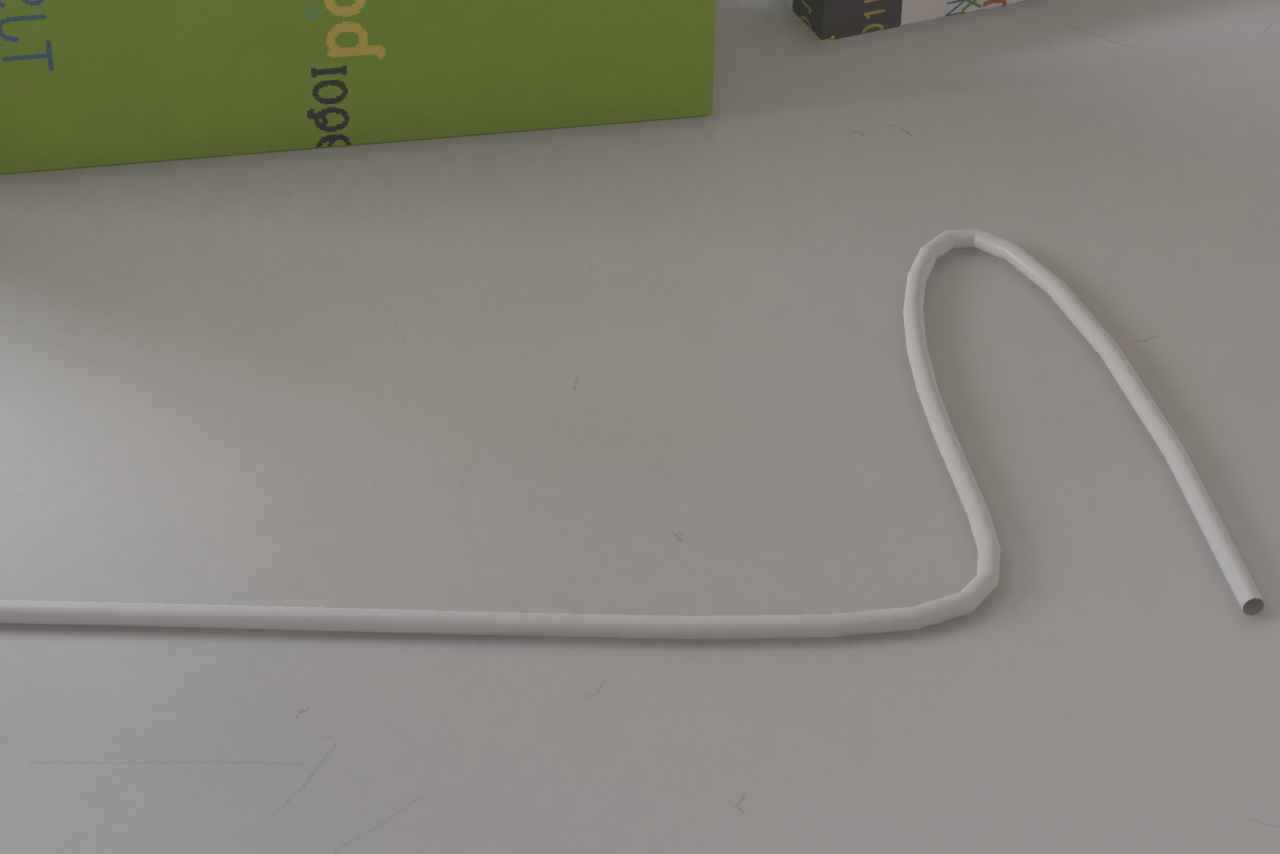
Operator: Depth to pixel <225, 636>, please. Report lengths in centimeters. Reply in plain English.
Robot: The camera is 40.0 cm from pixel <225, 636>.
Operator: I'd like the distance from the camera to pixel <791, 554>. Report lengths in centimeters. Reply in plain English.
Robot: It's about 41.7 cm away.
Operator: Pixel <938, 518> is how far from pixel <791, 554>? Report lengths in centimeters. Reply in plain English.
Robot: Roughly 2.4 cm in a straight line.
Operator: Tell me the distance between pixel <260, 115> and pixel <218, 42>. Report lengths in centimeters. Reply in plain English.
Robot: Roughly 1.7 cm.
Operator: Pixel <1099, 831> is how far from the camera? Report lengths in centimeters. Reply in plain English.
Robot: Close to 37.1 cm.
Operator: Of pixel <800, 174> and pixel <938, 518>, which sits deeper in the scene? Reply in plain English.
Robot: I think pixel <800, 174>.
Operator: Need depth of pixel <218, 42> from the camera. Report lengths in centimeters. Reply in plain English.
Robot: I'd say 49.2 cm.
